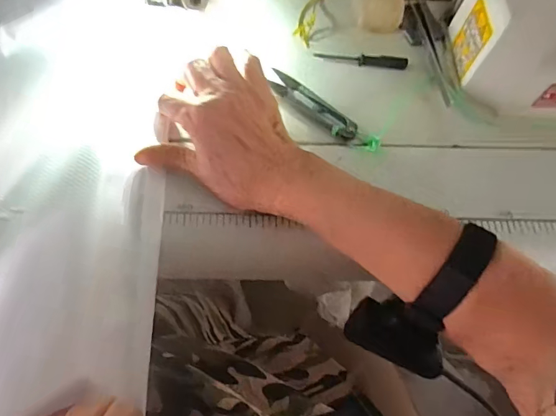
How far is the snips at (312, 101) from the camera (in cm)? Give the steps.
Opposite edges: (271, 70), (357, 134)
Actual size across the line of sight ≈ 9.1 cm
Size in the image = √((357 - 271)² + (134 - 70)²) = 107 px
Focal length ≈ 430 px
Depth = focal length × actual size / size in the image = 430 × 9.1 / 107 = 36.6 cm
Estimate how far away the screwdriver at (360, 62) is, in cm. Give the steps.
Opposite edges: (314, 56), (408, 64)
Actual size across the line of sight ≈ 8.5 cm
Size in the image = √((408 - 314)² + (64 - 56)²) = 94 px
Depth = focal length × actual size / size in the image = 430 × 8.5 / 94 = 38.9 cm
